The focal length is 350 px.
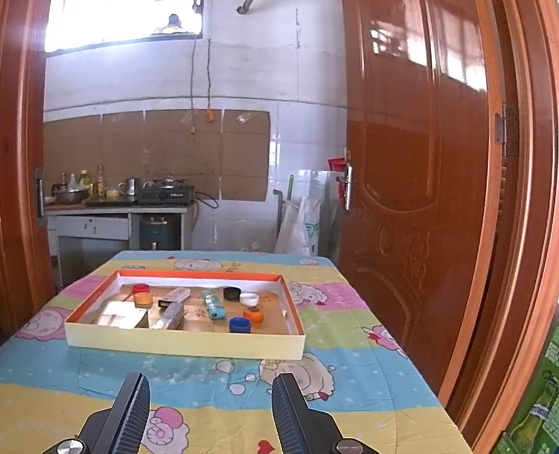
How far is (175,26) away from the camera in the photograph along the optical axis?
2.267 meters

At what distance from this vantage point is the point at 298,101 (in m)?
2.439

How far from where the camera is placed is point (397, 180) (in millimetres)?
980

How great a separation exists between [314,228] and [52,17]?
2.769 m

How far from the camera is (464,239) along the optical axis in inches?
26.24

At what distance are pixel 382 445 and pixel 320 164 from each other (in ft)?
7.834

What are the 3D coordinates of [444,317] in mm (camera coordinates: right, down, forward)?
(386, 185, 712)

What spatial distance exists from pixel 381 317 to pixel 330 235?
3.530 ft

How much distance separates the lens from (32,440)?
191 millimetres

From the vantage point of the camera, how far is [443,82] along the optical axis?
0.711 metres

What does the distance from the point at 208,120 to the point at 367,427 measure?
2.372 meters

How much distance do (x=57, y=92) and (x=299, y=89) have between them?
1836mm

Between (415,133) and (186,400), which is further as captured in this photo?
(415,133)

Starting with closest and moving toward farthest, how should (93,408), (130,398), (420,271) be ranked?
(130,398) < (93,408) < (420,271)

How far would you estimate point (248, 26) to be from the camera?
2.305 meters

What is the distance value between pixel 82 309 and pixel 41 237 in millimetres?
170

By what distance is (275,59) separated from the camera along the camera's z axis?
2.367 meters

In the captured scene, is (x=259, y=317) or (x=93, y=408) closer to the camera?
(x=93, y=408)

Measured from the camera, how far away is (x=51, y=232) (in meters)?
1.839

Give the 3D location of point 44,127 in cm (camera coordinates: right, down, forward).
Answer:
(-176.1, -88.0, 218.3)

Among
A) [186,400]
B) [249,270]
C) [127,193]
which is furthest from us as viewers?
[127,193]

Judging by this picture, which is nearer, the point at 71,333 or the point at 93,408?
the point at 93,408

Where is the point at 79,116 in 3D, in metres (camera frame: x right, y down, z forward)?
(-1.444, -0.916, 2.223)
